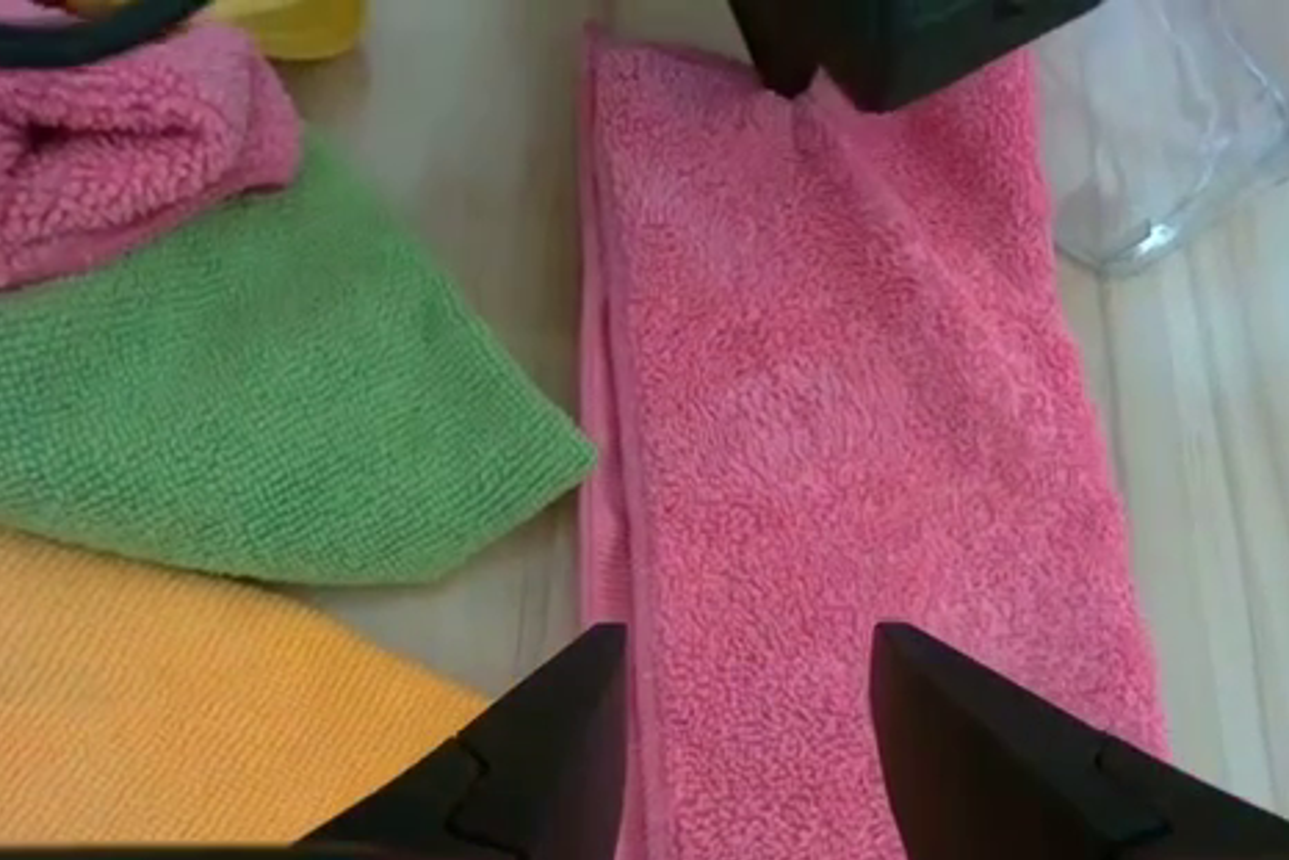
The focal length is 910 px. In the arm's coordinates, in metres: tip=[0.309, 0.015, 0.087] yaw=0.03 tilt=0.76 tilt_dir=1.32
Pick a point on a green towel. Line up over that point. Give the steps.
Green towel: pixel (219, 391)
Spot straight below the gripper: (619, 741)
Error right in the picture ≈ -0.085 m
Error up in the picture ≈ 0.062 m
Picture right, in the arm's axes = (cos(yaw), sin(yaw)) = (cos(0.03), sin(0.03)) = (1.000, 0.030)
Picture up, in the arm's axes = (-sin(yaw), cos(yaw)) = (-0.030, 1.000)
Move = error right × picture right + error up × picture up = -0.085 × (1.000, 0.030) + 0.062 × (-0.030, 1.000) = (-0.087, 0.059) m
New position = tip + move = (0.309, 0.015) + (-0.087, 0.059) = (0.222, 0.074) m
Distance to move = √((-0.087)² + 0.059²) = 0.105 m
Lined up before the move (within 0.02 m)? 0.105 ≥ 0.02, so no
